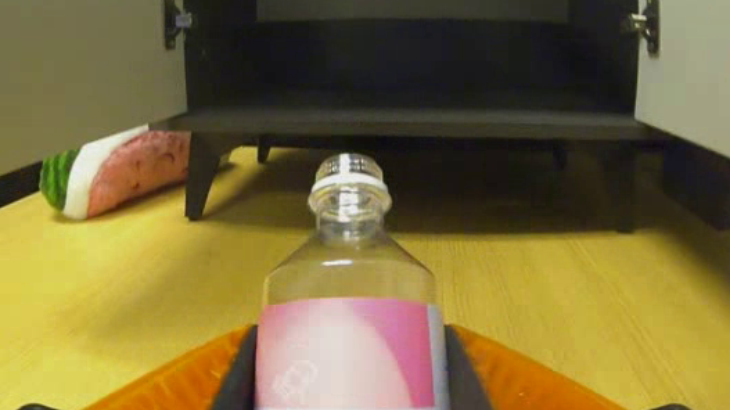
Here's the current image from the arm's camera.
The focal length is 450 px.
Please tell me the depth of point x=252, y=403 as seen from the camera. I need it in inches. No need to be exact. 5 inches
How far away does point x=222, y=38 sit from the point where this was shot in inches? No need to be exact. 18 inches
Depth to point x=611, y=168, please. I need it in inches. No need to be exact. 17 inches
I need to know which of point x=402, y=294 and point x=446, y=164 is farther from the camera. point x=446, y=164
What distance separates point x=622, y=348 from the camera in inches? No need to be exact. 10 inches
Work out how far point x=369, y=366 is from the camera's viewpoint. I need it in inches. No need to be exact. 5 inches
